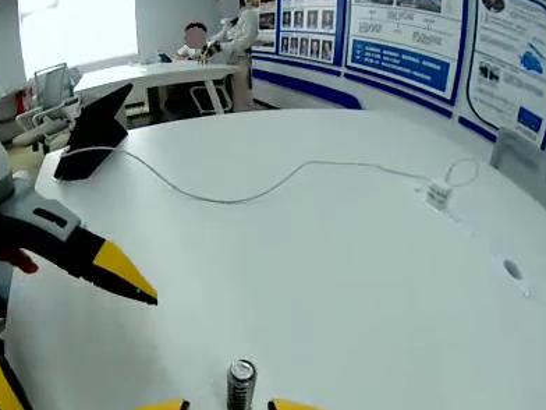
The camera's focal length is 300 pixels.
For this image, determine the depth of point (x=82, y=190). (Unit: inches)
14.6 in.
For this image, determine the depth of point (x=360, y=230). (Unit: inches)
13.6 in.
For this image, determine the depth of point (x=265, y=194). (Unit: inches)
15.4 in.
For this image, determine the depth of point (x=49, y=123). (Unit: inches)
74.0 in.
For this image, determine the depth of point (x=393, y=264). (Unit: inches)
11.8 in.
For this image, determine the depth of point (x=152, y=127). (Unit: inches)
24.7 in.
